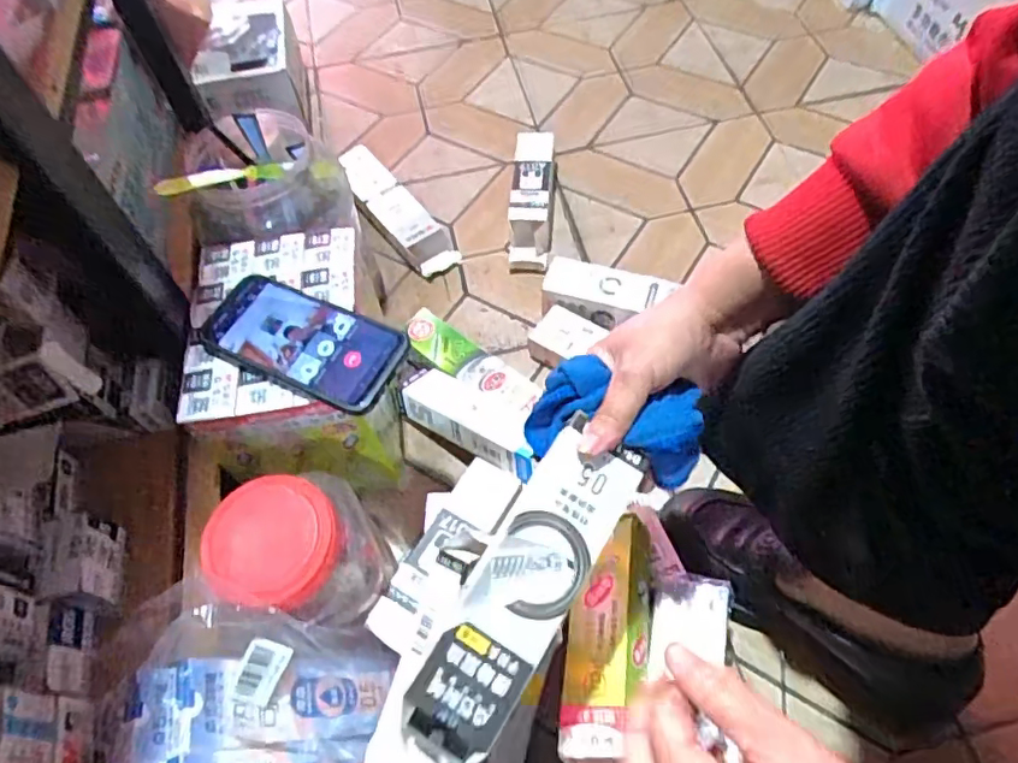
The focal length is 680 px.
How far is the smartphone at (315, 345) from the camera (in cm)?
53.7
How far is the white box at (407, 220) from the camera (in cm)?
84.8
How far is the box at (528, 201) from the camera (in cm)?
83.4
